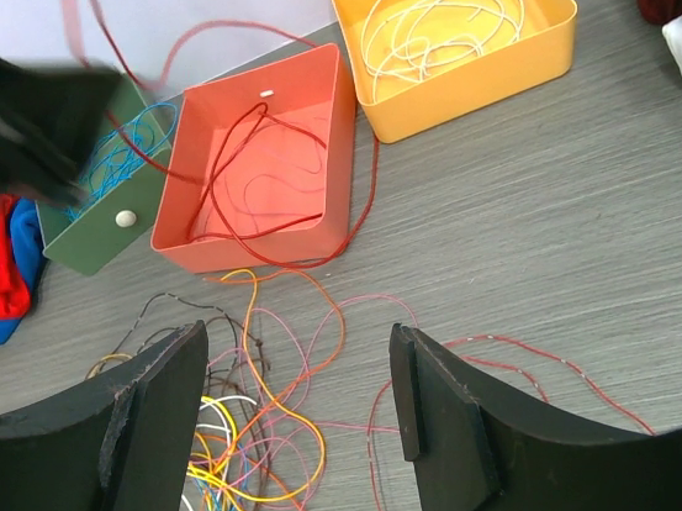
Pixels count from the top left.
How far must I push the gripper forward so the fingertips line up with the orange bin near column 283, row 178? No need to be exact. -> Something like 33 cm.
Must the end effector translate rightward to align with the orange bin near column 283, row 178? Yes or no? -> no
